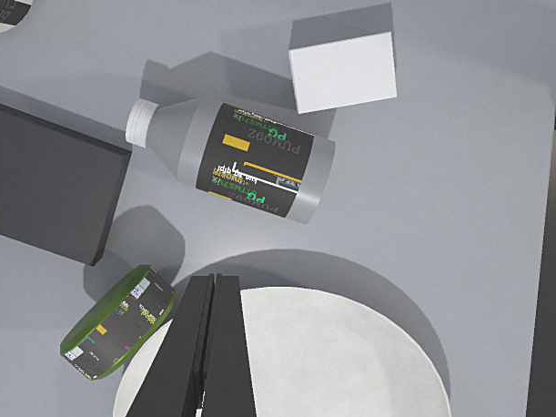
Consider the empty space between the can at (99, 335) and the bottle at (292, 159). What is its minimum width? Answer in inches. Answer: 2.6
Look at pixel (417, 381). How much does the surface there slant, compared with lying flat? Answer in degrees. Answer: 35
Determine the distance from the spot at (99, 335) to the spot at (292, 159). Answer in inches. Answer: 6.5
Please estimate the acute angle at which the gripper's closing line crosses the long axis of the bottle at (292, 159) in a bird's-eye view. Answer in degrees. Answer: 19
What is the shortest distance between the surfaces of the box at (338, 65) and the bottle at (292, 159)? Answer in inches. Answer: 0.4
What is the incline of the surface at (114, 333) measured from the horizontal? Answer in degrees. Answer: 22
